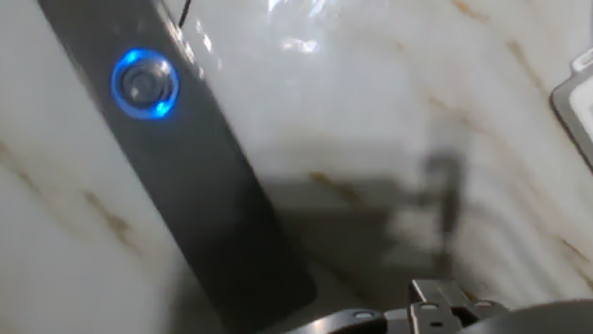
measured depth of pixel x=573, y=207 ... 427 mm
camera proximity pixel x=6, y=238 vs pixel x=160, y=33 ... Pixel x=160, y=33
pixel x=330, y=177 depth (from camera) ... 422 mm
